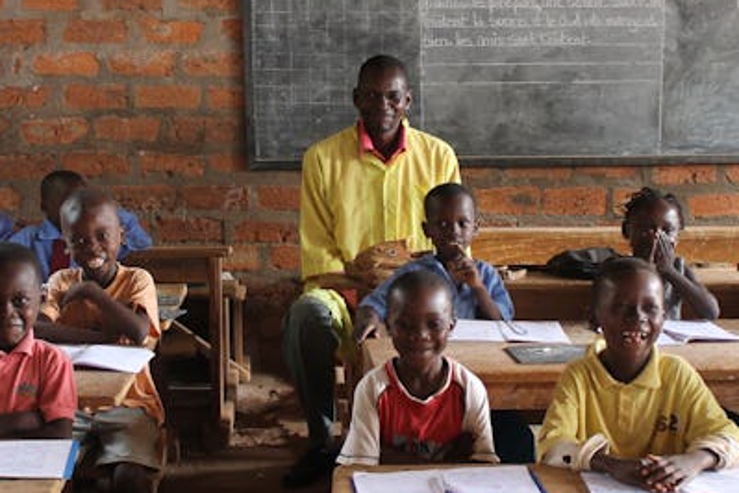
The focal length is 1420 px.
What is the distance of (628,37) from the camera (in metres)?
5.92

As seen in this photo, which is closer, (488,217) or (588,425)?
(588,425)

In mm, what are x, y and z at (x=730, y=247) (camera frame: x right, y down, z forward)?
(1354, 3, 5379)

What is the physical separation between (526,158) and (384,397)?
310 cm

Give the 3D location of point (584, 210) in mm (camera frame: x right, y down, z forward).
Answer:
(907, -153, 6031)

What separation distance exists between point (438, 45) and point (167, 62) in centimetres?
113

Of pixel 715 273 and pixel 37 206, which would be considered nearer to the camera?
pixel 715 273

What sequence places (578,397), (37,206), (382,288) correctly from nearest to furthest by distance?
1. (578,397)
2. (382,288)
3. (37,206)

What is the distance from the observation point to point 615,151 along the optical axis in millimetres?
5989

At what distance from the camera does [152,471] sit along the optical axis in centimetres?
366

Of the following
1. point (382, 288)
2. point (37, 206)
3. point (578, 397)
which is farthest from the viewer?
point (37, 206)

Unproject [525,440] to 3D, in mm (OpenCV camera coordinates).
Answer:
(405, 504, 3722)

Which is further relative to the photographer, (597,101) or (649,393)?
(597,101)

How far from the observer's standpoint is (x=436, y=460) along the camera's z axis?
9.78 ft

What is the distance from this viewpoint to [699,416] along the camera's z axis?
9.04ft

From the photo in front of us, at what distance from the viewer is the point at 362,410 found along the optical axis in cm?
296

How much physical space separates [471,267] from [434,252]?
0.99ft

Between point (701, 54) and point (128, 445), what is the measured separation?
3341 mm

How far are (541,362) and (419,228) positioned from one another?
1.47m

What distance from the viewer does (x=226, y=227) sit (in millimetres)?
5991

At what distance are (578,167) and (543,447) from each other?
344 cm

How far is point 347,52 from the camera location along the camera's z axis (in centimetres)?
584

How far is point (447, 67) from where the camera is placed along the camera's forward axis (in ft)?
19.3
